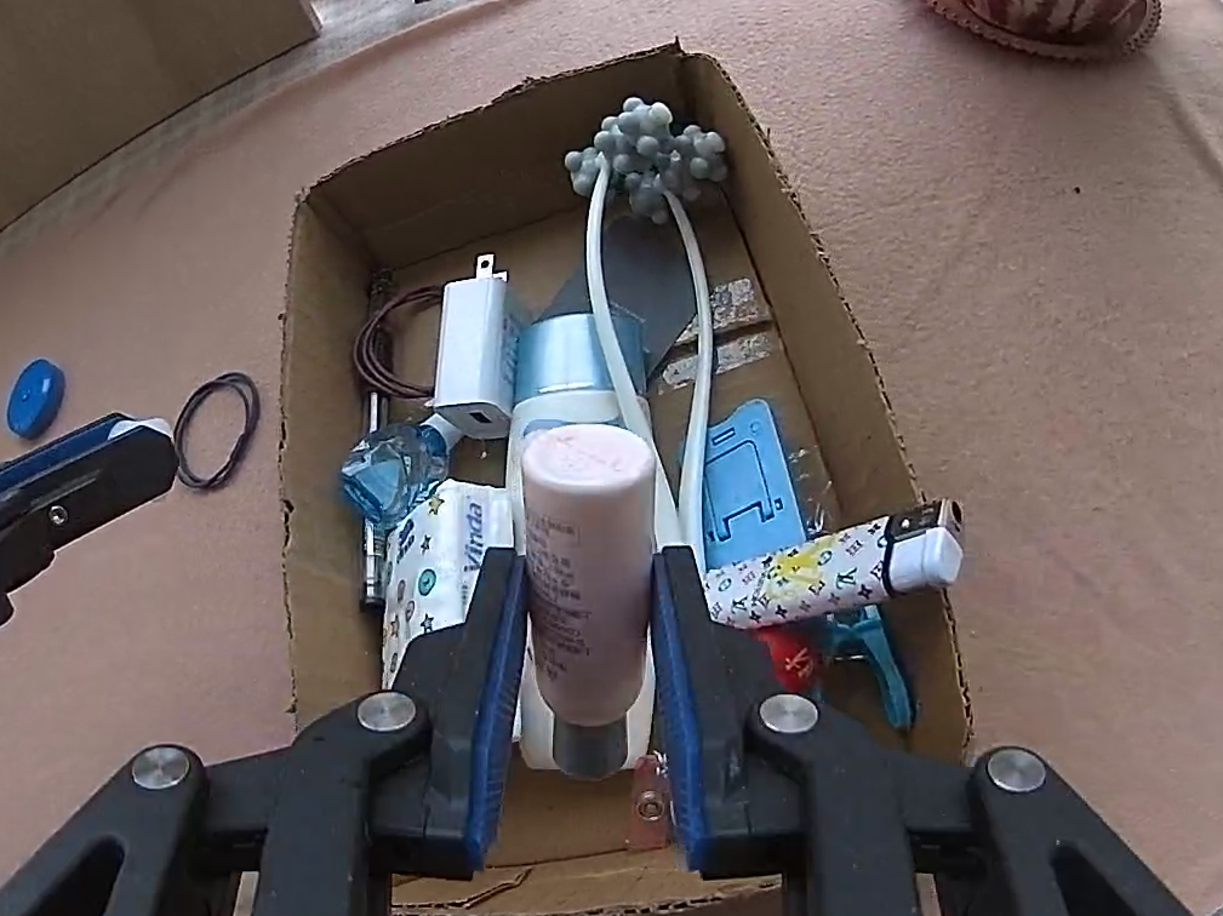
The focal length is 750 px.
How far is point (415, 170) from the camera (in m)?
0.28
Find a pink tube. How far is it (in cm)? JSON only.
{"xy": [588, 567], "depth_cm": 10.8}
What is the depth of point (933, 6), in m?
0.30
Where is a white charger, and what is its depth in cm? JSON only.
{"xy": [476, 354], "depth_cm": 24.1}
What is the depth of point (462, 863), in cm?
6.4
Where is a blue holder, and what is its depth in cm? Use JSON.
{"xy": [746, 492], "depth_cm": 21.8}
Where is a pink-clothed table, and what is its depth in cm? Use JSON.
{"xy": [1126, 288], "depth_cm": 22.8}
